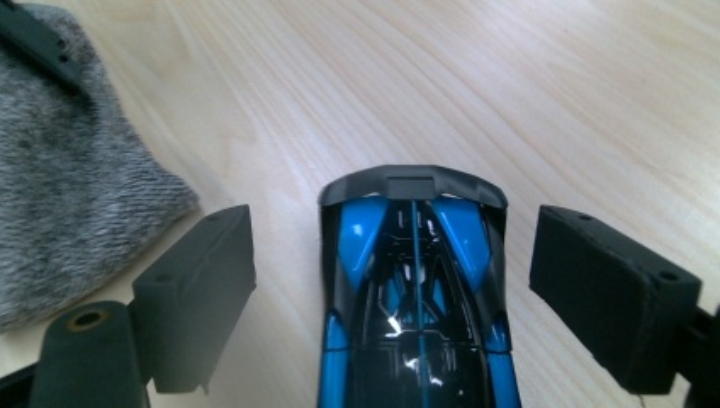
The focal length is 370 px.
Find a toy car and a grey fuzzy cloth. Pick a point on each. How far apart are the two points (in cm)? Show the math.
Toy car: at (416, 340), depth ≈ 11.2 cm
Grey fuzzy cloth: at (90, 199), depth ≈ 15.0 cm
Gap in the image plane ≈ 13.5 cm
Depth gap = 15.0 − 11.2 = 3.8 cm
Total distance = √(gap in the image plane² + depth gap²) = √(13.5² + 3.8²) = 14.0 cm
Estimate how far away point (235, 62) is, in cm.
21.2
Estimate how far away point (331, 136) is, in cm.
18.7
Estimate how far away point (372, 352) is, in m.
0.113
